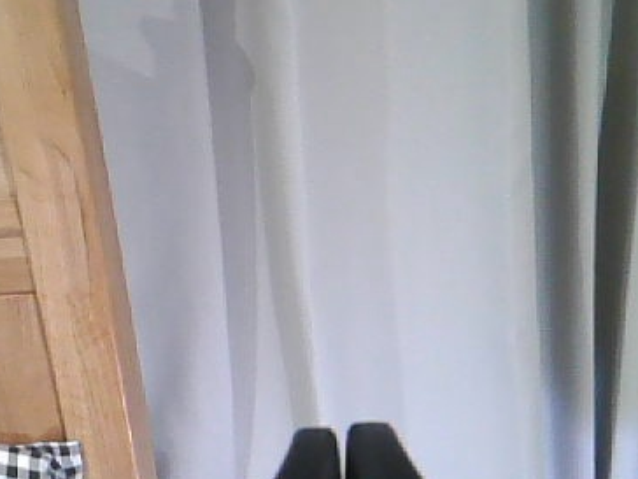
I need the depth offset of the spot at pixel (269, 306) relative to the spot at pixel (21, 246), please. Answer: By about 12.0 centimeters.
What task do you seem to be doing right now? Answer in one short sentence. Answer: No clear task can be made out, as the view mostly shows pale hanging fabric.
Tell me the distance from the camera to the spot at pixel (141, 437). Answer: Estimated at 80.1 centimeters.
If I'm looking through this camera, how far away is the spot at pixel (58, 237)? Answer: 71.3 centimeters, roughly.
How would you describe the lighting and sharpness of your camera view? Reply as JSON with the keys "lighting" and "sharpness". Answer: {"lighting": "daylight-like, fairly bright", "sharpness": "slightly soft"}
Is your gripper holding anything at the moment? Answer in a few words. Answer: Nothing visible in the gripper.
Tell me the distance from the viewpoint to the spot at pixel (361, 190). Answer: It's about 81.4 centimeters away.
